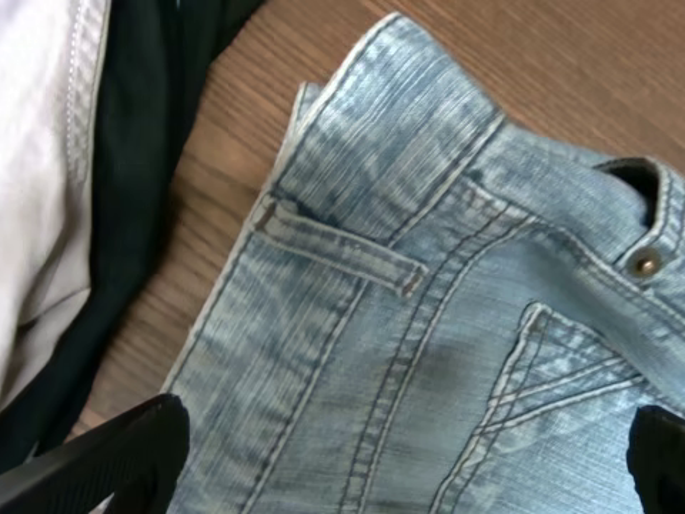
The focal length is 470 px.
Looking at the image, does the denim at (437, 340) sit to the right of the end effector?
yes
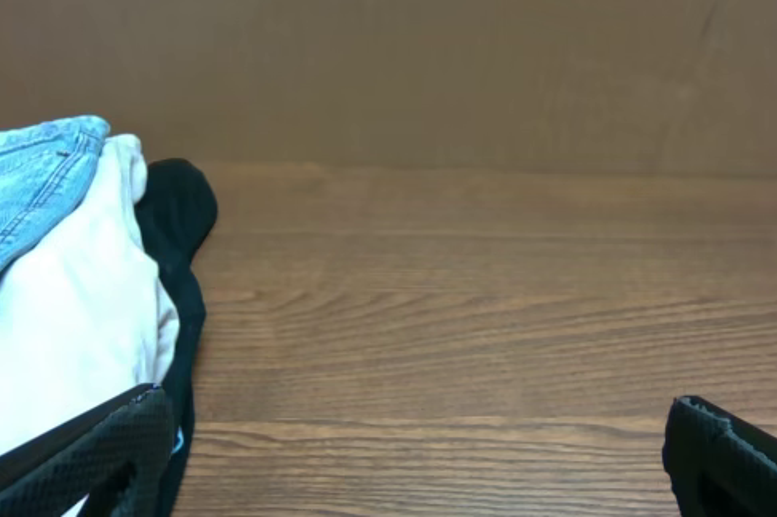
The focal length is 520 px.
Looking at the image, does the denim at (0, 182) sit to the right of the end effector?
no
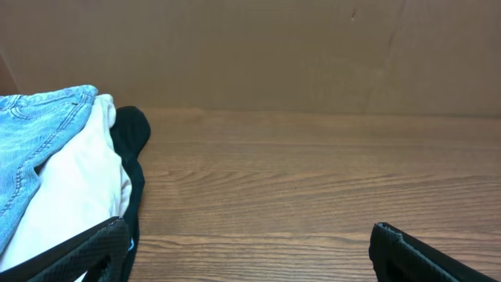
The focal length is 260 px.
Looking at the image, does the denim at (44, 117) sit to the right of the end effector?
no
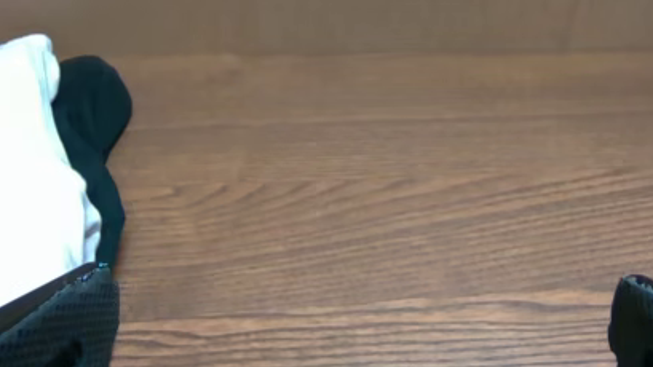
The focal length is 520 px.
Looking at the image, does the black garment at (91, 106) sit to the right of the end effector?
no
